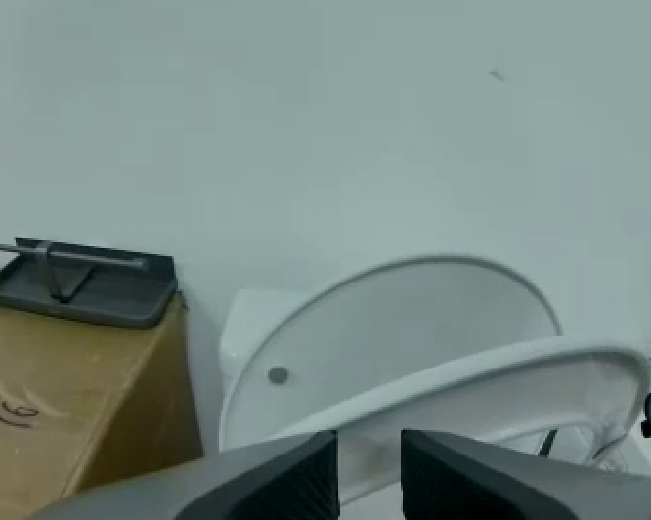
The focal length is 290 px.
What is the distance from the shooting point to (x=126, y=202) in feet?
1.224

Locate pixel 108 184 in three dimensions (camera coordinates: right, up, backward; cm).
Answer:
(-29.4, 10.5, -36.3)

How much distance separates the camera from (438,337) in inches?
8.29

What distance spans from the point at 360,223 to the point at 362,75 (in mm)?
195

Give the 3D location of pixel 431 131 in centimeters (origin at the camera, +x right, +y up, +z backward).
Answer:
(13.8, 17.7, -37.3)

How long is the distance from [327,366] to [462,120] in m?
0.370

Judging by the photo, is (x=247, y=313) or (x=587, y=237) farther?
(x=587, y=237)

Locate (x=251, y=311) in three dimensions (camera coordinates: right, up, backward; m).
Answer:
(-0.071, -0.048, -0.276)

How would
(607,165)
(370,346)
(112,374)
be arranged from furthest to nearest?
(607,165) → (112,374) → (370,346)

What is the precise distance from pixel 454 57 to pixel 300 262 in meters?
0.356

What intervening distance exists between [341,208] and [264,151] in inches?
4.82

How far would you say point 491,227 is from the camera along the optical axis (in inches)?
16.63

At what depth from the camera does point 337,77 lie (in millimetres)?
345

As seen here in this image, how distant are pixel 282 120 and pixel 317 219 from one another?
135 mm

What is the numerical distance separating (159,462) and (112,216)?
1.081 feet

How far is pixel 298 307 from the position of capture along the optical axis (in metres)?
0.195

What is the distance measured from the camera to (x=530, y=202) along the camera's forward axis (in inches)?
16.26

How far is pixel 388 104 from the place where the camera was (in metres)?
0.359

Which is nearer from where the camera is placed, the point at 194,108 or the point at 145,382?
the point at 145,382

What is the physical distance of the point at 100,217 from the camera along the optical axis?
0.376 metres

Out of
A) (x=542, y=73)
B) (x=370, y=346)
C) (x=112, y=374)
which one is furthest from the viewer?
(x=542, y=73)

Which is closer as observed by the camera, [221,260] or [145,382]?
[145,382]

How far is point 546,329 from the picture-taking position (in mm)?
225
